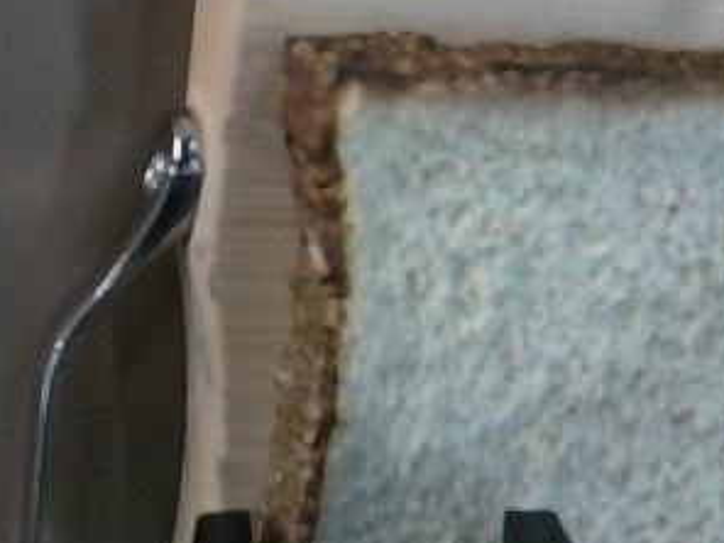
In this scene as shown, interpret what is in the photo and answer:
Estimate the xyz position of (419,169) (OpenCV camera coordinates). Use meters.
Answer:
(0.007, -0.012, 0.132)

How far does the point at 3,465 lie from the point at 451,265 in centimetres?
7.2

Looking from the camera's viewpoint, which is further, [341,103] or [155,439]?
[155,439]

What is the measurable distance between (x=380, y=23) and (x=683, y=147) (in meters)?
0.041

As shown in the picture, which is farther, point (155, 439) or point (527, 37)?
point (155, 439)

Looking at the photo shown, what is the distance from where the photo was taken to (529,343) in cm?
14.8

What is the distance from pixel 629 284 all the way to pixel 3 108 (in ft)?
0.275

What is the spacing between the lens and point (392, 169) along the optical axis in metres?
0.131

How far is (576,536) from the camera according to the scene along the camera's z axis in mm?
164

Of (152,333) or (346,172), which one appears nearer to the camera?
(346,172)

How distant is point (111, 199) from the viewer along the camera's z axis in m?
0.152

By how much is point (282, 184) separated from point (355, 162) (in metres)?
0.016

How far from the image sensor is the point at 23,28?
139mm

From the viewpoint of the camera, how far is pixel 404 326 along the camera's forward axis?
0.140 m

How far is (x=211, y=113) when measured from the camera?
139mm

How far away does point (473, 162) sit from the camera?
135 millimetres

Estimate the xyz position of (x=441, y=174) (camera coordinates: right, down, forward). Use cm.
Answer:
(0.9, -1.1, 13.4)

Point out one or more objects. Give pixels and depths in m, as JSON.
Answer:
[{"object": "bread", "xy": [632, 368], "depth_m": 0.155}]
